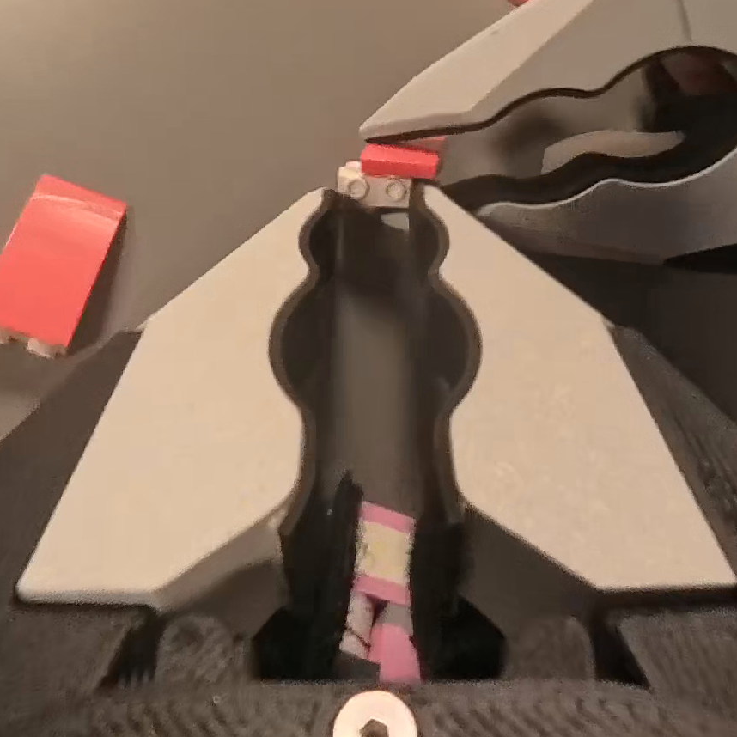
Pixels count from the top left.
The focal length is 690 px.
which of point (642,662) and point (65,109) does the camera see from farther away point (65,109)
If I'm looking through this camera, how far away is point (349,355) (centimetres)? 15.7
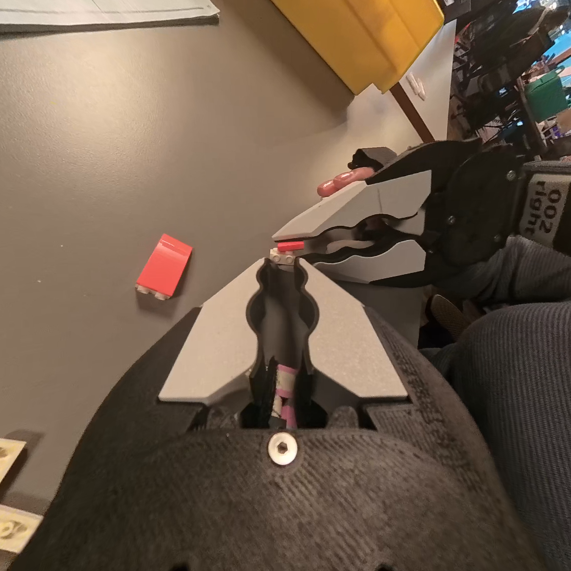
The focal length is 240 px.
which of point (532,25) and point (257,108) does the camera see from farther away point (532,25)
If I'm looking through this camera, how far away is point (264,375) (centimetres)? 13.2
